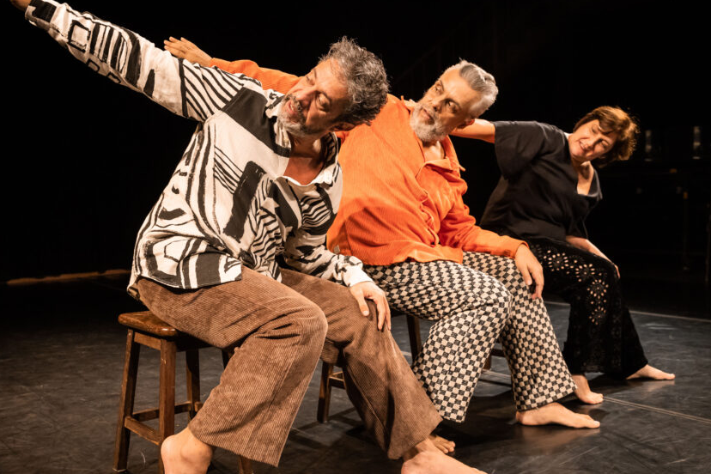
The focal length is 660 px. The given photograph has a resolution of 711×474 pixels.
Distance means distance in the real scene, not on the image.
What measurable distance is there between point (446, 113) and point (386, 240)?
1.54 feet

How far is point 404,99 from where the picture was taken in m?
2.31

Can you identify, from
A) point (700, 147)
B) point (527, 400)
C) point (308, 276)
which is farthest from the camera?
point (700, 147)

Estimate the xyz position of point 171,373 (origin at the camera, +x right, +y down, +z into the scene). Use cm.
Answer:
(-44, 33, 158)

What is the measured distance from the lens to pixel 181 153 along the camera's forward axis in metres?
6.18

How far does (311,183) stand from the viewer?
159 cm

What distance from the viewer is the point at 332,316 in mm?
1639

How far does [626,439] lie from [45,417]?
73.8 inches

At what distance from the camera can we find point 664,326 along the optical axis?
12.1ft

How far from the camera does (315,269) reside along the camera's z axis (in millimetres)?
1784

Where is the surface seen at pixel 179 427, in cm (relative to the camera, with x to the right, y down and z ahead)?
(-58, 63, 219)

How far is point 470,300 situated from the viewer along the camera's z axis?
1878 mm

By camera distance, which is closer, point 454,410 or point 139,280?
point 139,280

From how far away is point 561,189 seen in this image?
2.56 metres

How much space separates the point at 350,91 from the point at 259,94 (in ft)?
0.72

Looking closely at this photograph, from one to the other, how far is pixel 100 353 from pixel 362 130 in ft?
6.05

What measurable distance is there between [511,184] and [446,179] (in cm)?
48

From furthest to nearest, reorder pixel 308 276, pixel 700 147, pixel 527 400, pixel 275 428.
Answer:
1. pixel 700 147
2. pixel 527 400
3. pixel 308 276
4. pixel 275 428

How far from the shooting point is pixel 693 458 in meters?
1.88

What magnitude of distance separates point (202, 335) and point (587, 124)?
1.78 m

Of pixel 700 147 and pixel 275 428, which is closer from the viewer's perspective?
pixel 275 428

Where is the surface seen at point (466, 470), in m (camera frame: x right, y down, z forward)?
(0.28, 0.59, 1.69)

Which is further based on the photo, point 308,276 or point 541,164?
point 541,164
